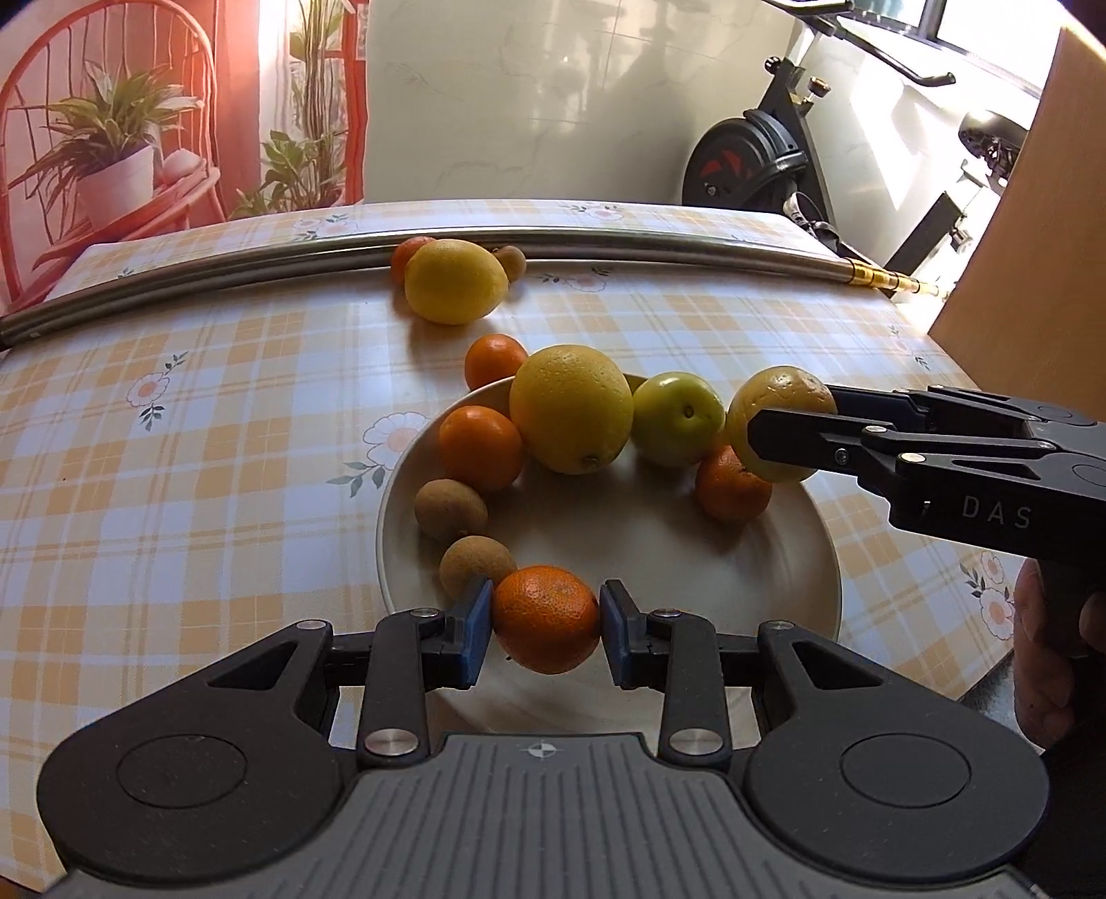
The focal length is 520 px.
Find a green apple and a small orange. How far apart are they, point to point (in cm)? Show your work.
Green apple: pixel (679, 419), depth ≈ 22.8 cm
Small orange: pixel (481, 448), depth ≈ 20.9 cm
Difference across the image ≈ 8.8 cm
Depth difference = 22.8 − 20.9 = 1.9 cm
Straight-line distance = √(difference across the image² + depth difference²) = √(8.8² + 1.9²) = 9.0 cm
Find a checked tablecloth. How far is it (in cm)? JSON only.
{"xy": [208, 429], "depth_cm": 23.7}
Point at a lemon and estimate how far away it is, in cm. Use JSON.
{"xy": [455, 281], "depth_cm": 28.6}
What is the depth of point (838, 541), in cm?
24.6
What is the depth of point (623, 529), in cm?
23.1
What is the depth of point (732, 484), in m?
0.223
